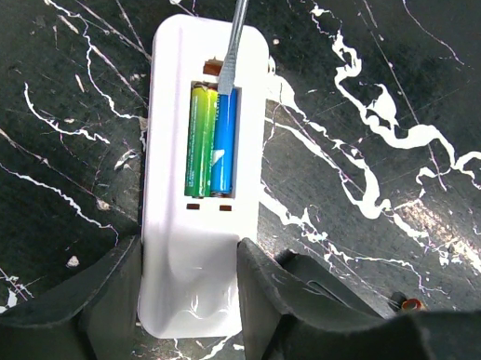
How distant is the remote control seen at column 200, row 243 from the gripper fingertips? 0.6cm.
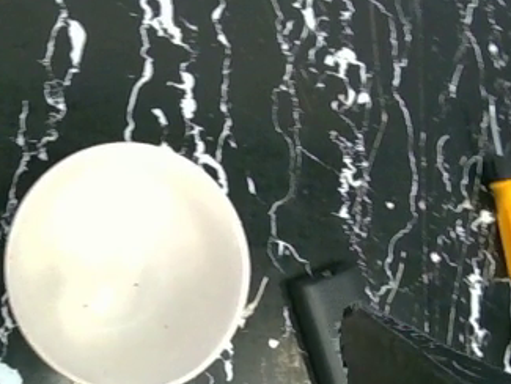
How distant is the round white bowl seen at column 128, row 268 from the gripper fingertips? 17.9cm.
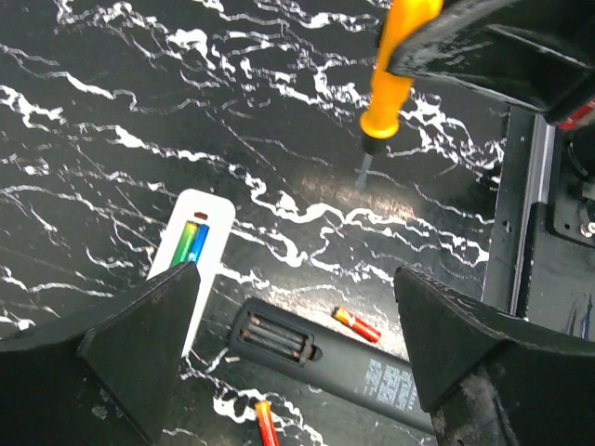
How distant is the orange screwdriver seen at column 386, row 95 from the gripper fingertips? 8.9cm.
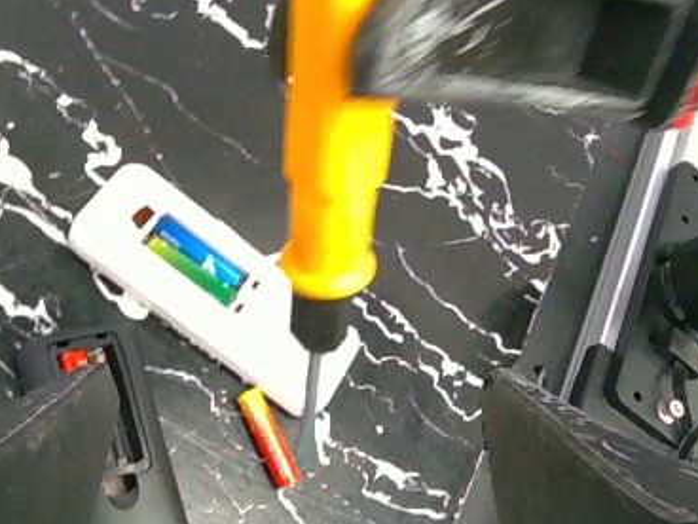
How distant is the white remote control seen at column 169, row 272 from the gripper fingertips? 17.0cm.
